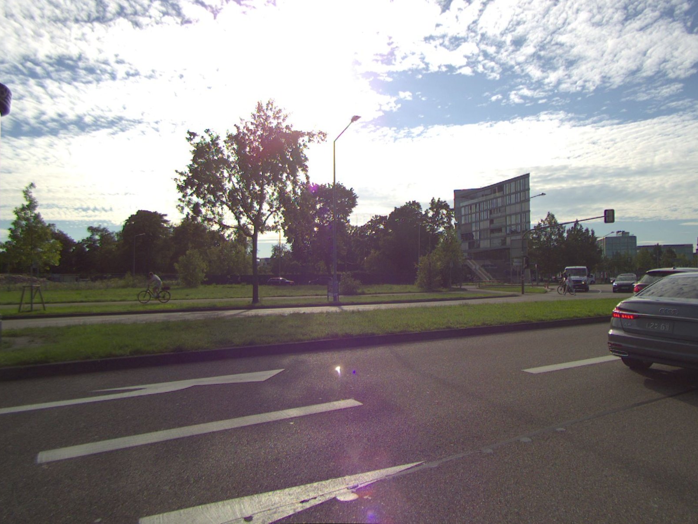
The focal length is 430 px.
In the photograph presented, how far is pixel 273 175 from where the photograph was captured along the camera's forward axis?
22849 millimetres

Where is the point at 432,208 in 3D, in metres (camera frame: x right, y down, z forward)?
(15.29, -9.36, 79.37)

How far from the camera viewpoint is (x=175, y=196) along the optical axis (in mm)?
22821

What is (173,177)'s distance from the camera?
22490 mm

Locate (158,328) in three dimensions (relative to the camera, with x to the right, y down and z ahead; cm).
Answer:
(-369, 124, 818)

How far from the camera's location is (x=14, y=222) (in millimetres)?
17842

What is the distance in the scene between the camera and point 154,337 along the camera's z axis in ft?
23.2

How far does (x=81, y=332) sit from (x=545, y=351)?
8229 mm

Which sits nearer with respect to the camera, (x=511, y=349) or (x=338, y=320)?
(x=511, y=349)

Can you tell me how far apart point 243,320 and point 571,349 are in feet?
22.0

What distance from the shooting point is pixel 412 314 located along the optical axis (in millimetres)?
11066

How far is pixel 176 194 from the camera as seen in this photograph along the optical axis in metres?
22.7

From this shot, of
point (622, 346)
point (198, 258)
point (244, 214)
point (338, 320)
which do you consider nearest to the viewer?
point (622, 346)

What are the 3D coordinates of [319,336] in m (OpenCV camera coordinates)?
(-0.57, 1.34, 7.96)

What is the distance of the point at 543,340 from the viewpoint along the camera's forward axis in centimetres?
889

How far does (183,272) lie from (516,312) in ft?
172

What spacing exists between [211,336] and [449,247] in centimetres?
4331

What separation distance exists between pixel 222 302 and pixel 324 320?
12.8 m

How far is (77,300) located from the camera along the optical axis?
21.8 metres

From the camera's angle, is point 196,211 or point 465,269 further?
point 465,269

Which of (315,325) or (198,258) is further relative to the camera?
(198,258)

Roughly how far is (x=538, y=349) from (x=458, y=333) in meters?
2.06

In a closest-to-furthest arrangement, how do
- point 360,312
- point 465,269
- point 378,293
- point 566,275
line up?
point 360,312 → point 378,293 → point 566,275 → point 465,269
